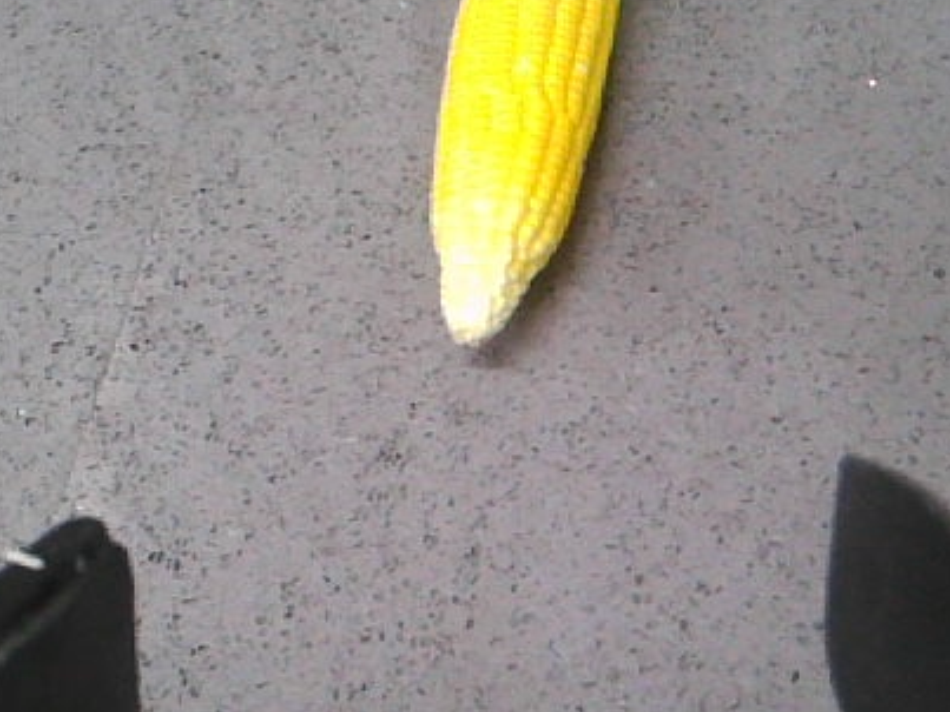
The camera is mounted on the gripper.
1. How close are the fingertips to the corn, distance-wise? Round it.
25 cm
